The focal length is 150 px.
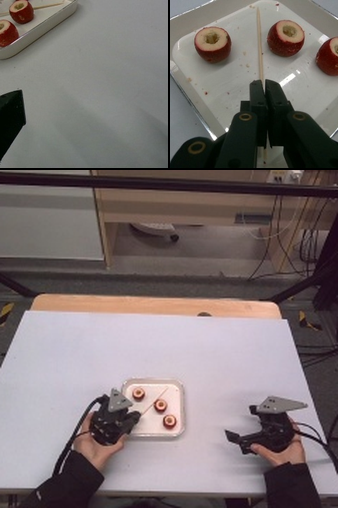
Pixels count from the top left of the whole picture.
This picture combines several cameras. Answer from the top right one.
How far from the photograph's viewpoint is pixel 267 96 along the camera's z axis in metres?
0.086

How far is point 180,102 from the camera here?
113 millimetres

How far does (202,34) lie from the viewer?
0.392 feet

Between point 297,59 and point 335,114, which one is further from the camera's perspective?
point 297,59

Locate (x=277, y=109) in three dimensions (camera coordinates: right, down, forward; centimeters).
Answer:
(1.1, 1.2, 7.3)

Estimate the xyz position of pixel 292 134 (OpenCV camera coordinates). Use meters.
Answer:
(0.016, 0.021, 0.064)

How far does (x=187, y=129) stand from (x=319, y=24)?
0.156m

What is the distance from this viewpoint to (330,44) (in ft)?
0.400

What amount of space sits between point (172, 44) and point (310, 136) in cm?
13.1

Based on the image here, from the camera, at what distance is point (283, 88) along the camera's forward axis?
12.3 cm

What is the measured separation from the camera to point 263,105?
0.075 meters

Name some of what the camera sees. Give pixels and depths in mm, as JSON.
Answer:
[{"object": "thin wooden skewer", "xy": [259, 41], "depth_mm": 145}, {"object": "cored fruits", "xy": [213, 43], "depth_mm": 126}]

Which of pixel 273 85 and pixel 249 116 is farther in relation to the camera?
pixel 273 85

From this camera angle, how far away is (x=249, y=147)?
52mm

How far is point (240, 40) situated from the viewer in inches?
5.63

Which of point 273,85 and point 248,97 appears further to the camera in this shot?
point 248,97

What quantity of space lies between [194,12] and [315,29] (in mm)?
120
